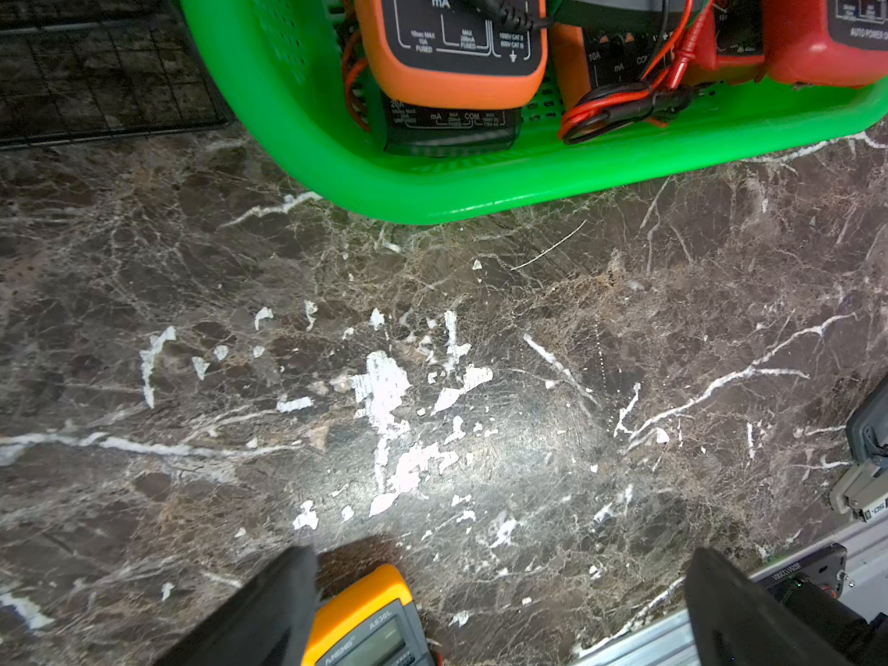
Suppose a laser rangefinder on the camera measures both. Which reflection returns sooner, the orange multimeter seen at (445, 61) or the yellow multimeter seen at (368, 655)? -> the orange multimeter
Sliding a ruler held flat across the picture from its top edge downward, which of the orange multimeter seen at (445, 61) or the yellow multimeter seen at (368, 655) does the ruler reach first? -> the orange multimeter
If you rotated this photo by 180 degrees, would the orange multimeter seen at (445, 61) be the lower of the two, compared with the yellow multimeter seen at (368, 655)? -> yes
